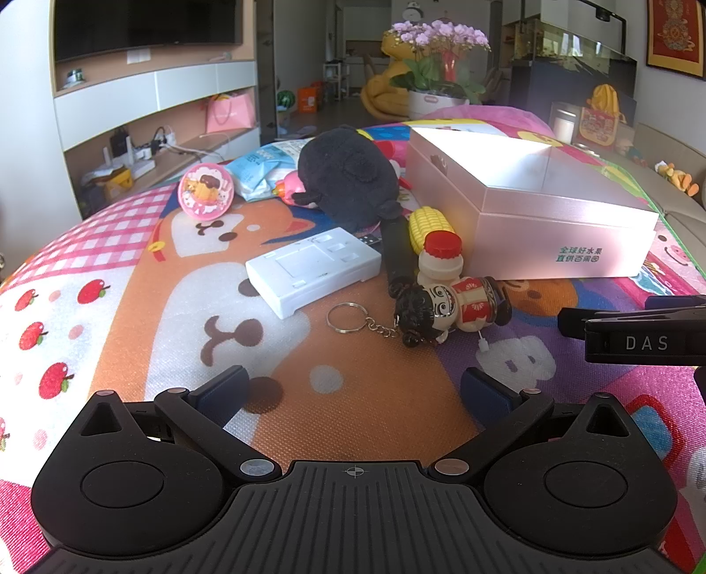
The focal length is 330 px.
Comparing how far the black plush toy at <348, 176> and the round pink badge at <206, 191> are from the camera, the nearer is the black plush toy.
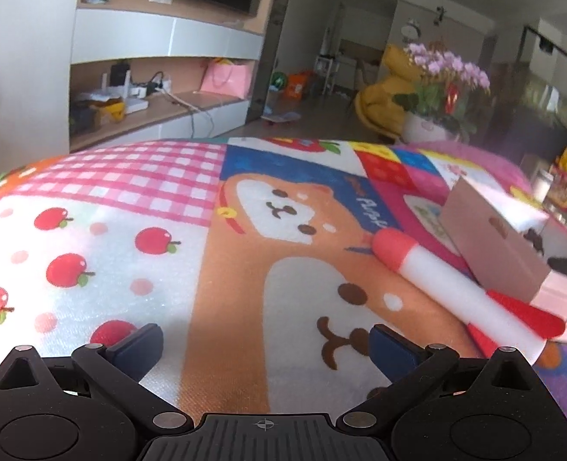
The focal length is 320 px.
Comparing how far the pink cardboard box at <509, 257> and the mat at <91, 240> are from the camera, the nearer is the mat.
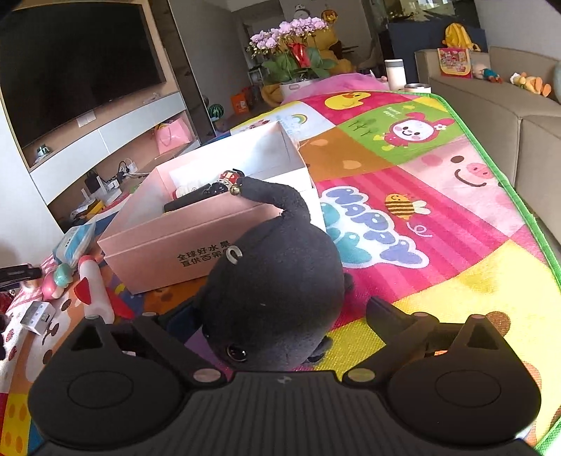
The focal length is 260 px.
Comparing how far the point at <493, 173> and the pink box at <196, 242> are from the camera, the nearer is the pink box at <196, 242>.
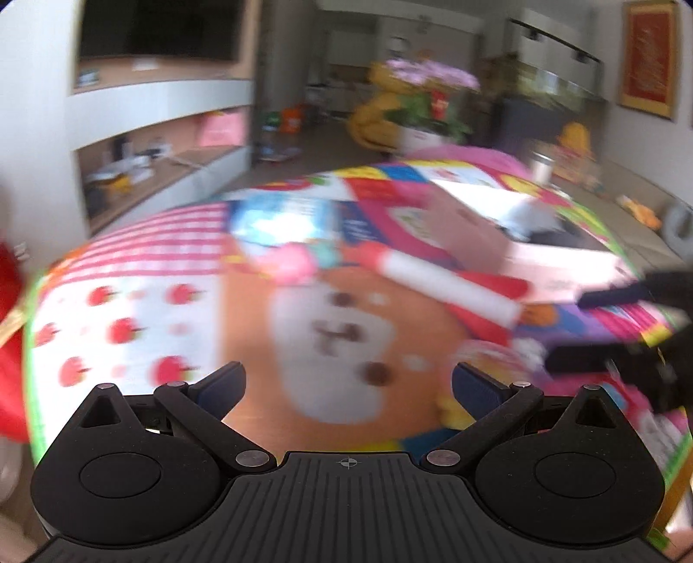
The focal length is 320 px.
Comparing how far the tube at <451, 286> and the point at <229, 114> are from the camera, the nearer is the tube at <451, 286>.
